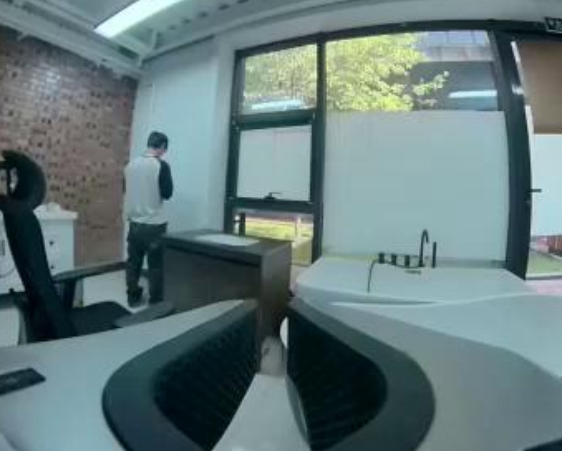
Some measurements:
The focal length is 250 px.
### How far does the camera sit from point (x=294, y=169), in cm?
381.6 cm from the camera.

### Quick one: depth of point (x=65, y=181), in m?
It's about 3.534 m away.

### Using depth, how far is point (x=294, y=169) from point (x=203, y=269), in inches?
Straight line: 80.6 in.

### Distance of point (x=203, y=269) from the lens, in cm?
Around 261.7 cm.

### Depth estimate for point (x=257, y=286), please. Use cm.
Its depth is about 239.1 cm.

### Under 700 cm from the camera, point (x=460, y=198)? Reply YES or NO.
YES

